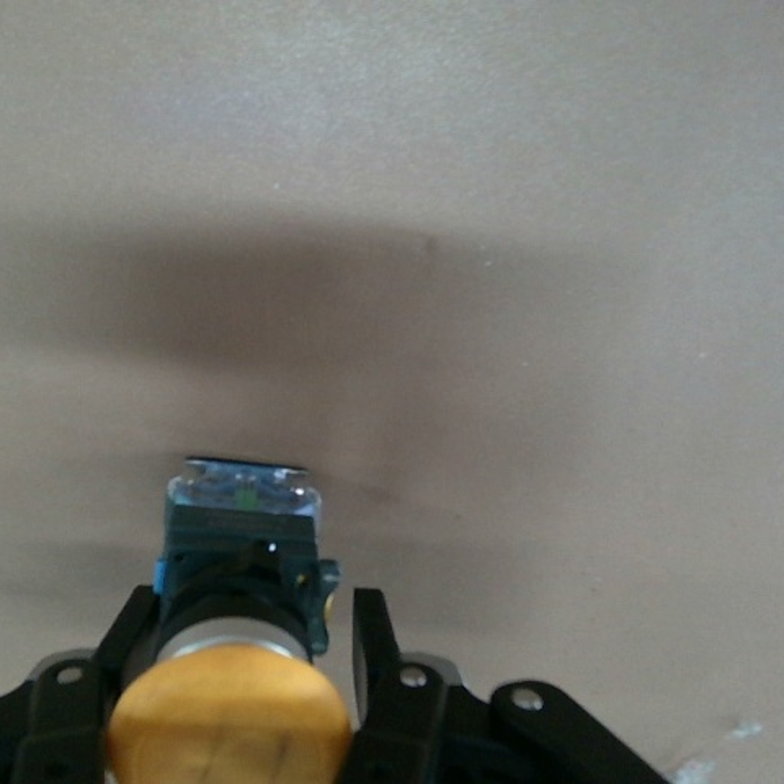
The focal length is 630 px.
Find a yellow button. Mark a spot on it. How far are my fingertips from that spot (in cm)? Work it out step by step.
Where the fingertips would meet: at (263, 624), depth ≈ 16.4 cm
Yellow button: at (229, 717), depth ≈ 9.1 cm
Ahead = object depth - fingertip depth = 9.1 - 16.4 = -7.3 cm
Right of the fingertips ≈ 0.0 cm
Down from the fingertips ≈ -1.3 cm
Total distance = √(ahead² + right² + down²) = √((-7.3)² + 0.0² + (-1.3)²) = 7.4 cm
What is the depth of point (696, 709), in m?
0.189
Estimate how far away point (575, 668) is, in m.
0.185
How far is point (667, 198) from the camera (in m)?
0.143
